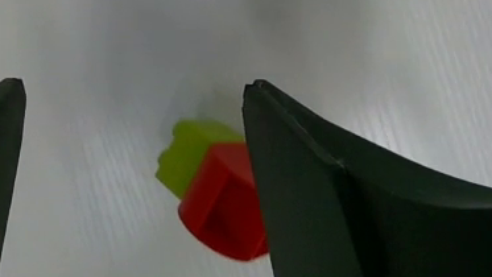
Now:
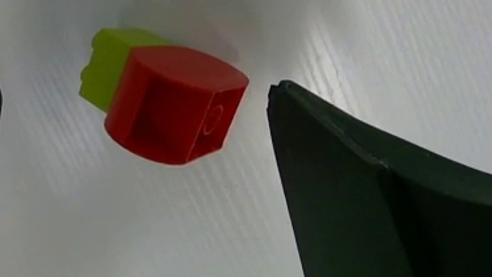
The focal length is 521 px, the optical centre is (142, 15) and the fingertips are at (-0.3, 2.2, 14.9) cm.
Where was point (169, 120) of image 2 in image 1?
[239, 218]
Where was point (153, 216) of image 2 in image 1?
out of view
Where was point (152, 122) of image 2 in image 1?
[224, 217]
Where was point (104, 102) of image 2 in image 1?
[179, 189]
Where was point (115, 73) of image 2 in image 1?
[192, 164]
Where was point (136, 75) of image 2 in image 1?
[213, 171]
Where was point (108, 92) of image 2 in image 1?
[184, 181]
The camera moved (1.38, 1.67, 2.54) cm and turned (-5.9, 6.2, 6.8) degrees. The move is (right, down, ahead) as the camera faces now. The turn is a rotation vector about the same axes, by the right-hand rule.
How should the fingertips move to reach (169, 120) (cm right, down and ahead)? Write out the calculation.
Match in image 1: (239, 218)
Lens distortion: small
Without the rotation = (239, 218) rotated by (5.9, -6.2, -6.8) degrees = (199, 147)
Disparity in x = 199 - 169 = 30 px
Pixels from centre = 199 - 142 = 57 px
Depth = (focal length × move right - pixels from centre × move ahead) / disparity = (521 × 1.38 - 57 × 2.54) / 30 = (718.98 - 144.78) / 30 = 574.2 / 30 = 19.1 cm
Right of the camera = (x - centre x) × depth / focal length = (169 - 142) × 19.1 / 521 = 1.0 cm
Down from the camera = (y - centre y) × depth / focal length = (120 - 15) × 19.1 / 521 = 3.8 cm
From the fingertips = (right, down, depth) - fingertips = (1.0, 3.8, 19.1) - (-0.3, 2.2, 14.9) = (1.3, 1.6, 4.2) cm
If I closed now, would that point be between the fingertips? no
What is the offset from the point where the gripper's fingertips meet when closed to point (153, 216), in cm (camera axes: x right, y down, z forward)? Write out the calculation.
Match in image 1: out of view, so can't triangulate
Estimated depth ≈ 25.4 cm
Right of the camera = (x - centre x) × depth / focal length = (153 - 142) × 25.4 / 521 = 0.5 cm
Down from the camera = (y - centre y) × depth / focal length = (216 - 15) × 25.4 / 521 = 9.8 cm
From the fingertips = (right, down, depth) - fingertips = (0.5, 9.8, 25.4) - (-0.3, 2.2, 14.9) = (0.8, 7.6, 10.5) cm
If I closed now, would that point be between the fingertips? no
